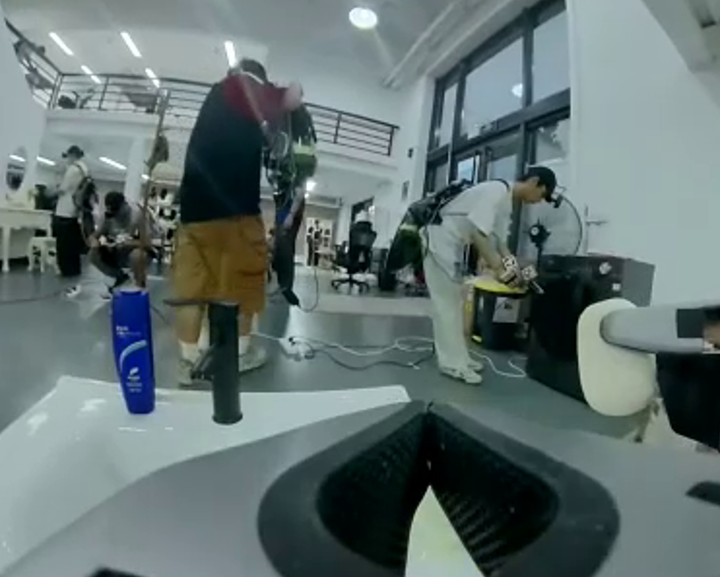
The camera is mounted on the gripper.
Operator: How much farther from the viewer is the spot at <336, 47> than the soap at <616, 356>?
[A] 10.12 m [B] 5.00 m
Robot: B
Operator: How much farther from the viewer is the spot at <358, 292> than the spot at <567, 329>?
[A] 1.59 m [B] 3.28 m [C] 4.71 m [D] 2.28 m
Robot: B
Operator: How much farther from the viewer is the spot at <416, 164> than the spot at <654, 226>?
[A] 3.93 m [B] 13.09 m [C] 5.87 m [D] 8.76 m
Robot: A
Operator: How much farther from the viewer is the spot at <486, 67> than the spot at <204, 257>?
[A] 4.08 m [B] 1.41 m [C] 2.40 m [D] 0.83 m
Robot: C
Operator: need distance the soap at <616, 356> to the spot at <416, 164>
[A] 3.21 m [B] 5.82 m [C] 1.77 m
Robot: B
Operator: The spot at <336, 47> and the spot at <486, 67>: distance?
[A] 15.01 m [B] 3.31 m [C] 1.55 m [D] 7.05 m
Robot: B
